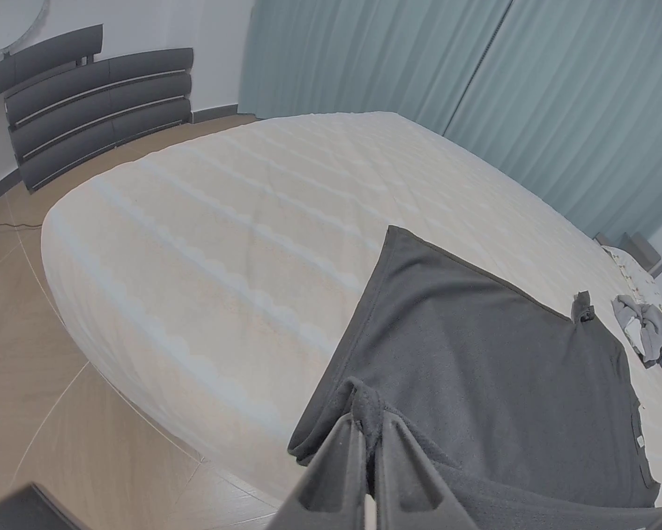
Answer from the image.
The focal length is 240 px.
Comparing how far point (435, 178) and point (204, 473) are from the camera, the nearer is point (204, 473).
In this photo, of point (435, 328) and point (566, 272), the more distant one is point (566, 272).
In this photo, of point (273, 423) and point (404, 261), the one closer to the camera is point (273, 423).
Point (479, 291) is at a depth of 292 millimeters.
The distance from point (435, 328) to point (204, 473) is 558 millimeters.
The actual distance between point (479, 291) and point (273, 423) is close to 293 millimeters.
distance from point (566, 272) to point (435, 178) is roughly 428 millimeters
